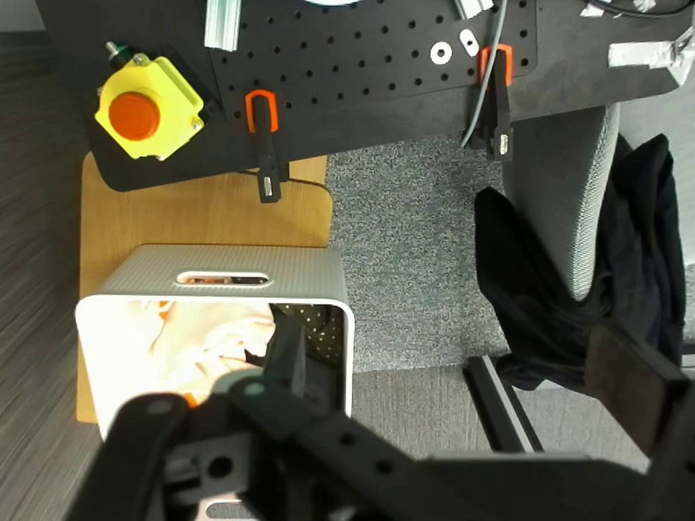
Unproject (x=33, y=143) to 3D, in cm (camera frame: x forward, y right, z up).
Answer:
(84.5, -49.8, 18.6)

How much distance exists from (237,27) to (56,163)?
1.964 feet

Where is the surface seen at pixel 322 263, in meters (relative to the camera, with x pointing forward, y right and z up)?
(0.647, -0.030, -0.004)

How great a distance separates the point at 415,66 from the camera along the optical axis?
496mm

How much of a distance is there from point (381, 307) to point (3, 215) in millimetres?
1030

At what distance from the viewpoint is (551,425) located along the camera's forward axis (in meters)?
1.48

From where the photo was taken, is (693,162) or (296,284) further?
(693,162)

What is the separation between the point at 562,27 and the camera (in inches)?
19.18

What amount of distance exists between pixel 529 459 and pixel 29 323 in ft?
3.05

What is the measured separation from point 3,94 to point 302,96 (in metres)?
0.52

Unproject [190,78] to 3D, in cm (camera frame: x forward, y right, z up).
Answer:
(50.7, -14.9, 17.4)

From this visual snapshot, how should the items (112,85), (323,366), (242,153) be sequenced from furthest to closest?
(323,366)
(242,153)
(112,85)

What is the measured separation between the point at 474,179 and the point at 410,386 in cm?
70.1

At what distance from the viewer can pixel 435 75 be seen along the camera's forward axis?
19.70 inches

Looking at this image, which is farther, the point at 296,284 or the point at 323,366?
the point at 323,366

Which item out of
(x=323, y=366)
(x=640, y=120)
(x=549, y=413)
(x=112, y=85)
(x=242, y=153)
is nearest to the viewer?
(x=112, y=85)

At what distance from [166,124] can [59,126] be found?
1.875ft

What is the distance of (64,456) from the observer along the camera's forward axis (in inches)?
38.13

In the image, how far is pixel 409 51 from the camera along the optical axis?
19.29 inches

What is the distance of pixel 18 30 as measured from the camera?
0.80 meters

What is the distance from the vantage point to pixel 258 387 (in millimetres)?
110

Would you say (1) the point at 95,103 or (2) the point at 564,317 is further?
(2) the point at 564,317

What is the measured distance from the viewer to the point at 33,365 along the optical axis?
860 millimetres
